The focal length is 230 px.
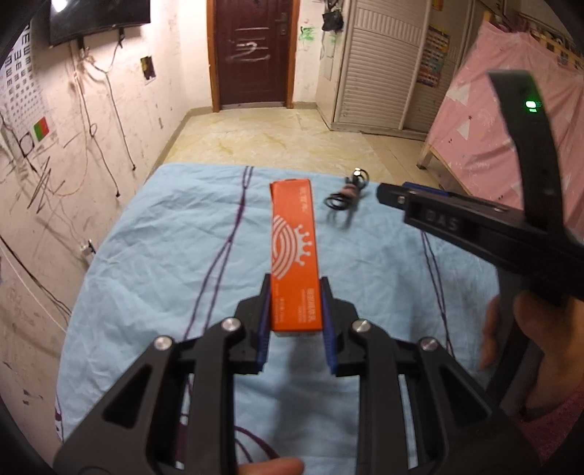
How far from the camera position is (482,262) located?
7.96 inches

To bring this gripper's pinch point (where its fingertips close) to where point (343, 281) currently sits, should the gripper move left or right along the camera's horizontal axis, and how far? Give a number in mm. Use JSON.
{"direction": "right", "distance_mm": 41}

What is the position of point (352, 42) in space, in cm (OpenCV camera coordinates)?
(45.7, -151.1, 129.6)

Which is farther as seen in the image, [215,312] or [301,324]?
[215,312]

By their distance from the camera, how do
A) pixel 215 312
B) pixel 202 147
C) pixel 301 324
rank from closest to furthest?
pixel 301 324, pixel 215 312, pixel 202 147

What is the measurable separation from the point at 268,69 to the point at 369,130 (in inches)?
49.26

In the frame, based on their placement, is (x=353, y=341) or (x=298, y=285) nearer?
(x=353, y=341)

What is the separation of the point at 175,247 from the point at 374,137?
2.220 metres

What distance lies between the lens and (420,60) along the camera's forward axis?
1.373 metres

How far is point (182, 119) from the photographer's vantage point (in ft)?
6.286

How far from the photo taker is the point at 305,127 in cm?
196.7

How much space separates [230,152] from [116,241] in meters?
1.621

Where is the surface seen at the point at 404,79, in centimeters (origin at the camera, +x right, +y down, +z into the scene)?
(101.2, -140.1, 156.0)

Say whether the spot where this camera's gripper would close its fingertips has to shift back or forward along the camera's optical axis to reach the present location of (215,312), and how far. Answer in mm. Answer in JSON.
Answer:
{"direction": "forward", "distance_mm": 25}

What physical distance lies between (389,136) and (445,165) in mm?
829

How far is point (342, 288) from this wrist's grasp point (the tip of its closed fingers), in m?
0.063

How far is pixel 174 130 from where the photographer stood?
1.746m

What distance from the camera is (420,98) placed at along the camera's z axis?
175.4 centimetres

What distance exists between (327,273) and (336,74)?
1.970 m

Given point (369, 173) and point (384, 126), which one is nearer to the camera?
point (369, 173)

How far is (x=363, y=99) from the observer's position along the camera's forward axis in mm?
1741

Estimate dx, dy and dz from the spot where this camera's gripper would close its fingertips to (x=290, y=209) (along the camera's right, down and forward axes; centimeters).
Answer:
(-0.2, -4.7, -0.6)

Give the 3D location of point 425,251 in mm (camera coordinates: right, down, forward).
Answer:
(136, 22, 207)

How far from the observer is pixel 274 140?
178.4 centimetres

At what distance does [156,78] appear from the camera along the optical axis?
1.180m

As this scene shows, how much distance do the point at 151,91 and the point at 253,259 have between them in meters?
1.759

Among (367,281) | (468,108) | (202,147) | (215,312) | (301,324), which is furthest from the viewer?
(202,147)
